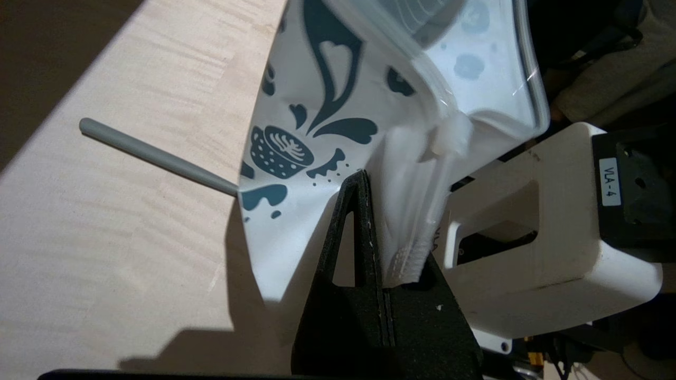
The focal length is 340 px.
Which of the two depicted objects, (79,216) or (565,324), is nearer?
(79,216)

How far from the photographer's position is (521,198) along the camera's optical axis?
33.9 centimetres

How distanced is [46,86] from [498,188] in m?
0.392

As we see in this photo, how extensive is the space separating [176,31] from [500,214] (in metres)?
0.360

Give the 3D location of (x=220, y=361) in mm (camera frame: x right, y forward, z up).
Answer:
(-71, 206, -100)

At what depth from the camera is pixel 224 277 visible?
221 mm

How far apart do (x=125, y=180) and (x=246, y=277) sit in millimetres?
99

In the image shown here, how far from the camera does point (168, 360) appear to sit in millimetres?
197

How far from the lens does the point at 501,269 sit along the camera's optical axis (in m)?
0.314

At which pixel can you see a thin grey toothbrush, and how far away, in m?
[153, 153], 0.225 m

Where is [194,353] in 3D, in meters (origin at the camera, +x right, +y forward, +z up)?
(-0.085, 0.202, -0.093)

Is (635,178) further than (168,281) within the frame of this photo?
Yes

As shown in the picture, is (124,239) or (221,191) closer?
(124,239)

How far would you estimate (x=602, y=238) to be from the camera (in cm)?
23.0

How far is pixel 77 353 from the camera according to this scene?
183 mm

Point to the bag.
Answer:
(338,85)

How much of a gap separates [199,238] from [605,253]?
27.0cm

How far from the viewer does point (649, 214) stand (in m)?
0.232

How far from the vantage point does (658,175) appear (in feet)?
0.815
